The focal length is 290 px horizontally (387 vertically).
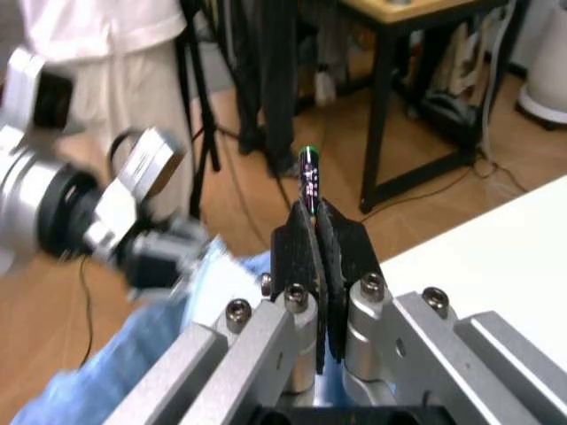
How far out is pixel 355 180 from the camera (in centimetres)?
159.0

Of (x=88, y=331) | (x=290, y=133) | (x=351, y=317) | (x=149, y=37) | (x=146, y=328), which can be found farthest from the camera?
(x=290, y=133)

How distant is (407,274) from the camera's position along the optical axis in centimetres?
34.7

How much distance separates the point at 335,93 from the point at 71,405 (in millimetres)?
1936

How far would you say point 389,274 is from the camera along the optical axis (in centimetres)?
35.2

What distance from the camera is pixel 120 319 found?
3.953 ft

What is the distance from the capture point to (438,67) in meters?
1.80

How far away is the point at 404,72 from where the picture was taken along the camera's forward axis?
202.2 cm

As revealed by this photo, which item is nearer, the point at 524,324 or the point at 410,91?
the point at 524,324

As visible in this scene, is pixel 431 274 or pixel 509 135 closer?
pixel 431 274

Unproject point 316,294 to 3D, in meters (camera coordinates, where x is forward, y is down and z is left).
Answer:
(0.090, 0.020, -0.012)

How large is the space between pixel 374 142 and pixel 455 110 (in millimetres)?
724

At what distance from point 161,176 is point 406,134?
6.098 ft

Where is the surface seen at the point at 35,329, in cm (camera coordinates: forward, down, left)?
(120.7, 37.8, 102.3)

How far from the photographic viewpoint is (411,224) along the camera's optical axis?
137.4 centimetres

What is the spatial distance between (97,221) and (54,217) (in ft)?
0.11

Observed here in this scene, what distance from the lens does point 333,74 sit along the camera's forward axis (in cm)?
190.2
